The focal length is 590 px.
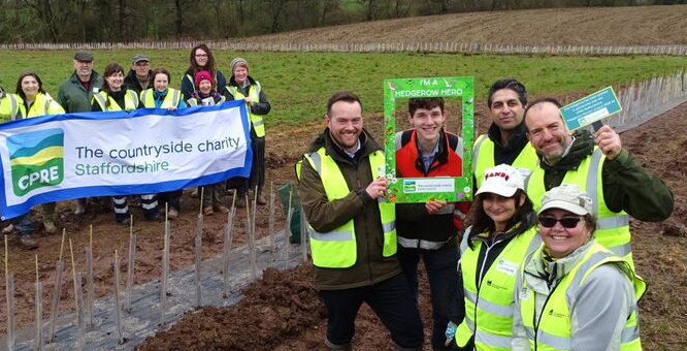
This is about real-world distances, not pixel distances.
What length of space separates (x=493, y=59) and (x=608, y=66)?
23.8ft

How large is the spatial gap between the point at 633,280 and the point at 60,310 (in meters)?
4.72

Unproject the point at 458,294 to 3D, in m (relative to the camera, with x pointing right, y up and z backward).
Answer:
(0.62, -0.64, -3.22)

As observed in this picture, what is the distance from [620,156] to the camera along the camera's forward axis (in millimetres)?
2844

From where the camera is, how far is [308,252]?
632cm

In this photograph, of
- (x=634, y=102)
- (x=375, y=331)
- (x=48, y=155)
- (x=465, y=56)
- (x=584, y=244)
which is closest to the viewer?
(x=584, y=244)

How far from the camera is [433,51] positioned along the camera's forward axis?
4198cm

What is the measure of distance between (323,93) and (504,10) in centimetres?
5372

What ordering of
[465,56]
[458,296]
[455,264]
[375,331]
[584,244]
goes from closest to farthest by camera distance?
[584,244] → [458,296] → [455,264] → [375,331] → [465,56]

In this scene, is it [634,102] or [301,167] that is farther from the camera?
[634,102]

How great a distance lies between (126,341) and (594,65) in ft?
103

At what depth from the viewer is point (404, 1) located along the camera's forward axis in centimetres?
7029

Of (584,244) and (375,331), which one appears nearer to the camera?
(584,244)

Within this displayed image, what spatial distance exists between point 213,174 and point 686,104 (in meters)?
15.4

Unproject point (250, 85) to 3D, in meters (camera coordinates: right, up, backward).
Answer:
(-1.27, 1.23, -8.07)

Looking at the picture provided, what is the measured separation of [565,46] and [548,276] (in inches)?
1788

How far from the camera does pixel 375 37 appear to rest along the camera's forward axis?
54.1 m

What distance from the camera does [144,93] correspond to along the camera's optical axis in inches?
303

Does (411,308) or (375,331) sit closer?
(411,308)

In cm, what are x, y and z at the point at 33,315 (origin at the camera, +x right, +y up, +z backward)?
(-275, -124, -511)

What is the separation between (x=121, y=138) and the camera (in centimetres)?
711

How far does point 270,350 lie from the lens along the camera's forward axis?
4.61 meters

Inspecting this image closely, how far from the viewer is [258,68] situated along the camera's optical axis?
30.0m
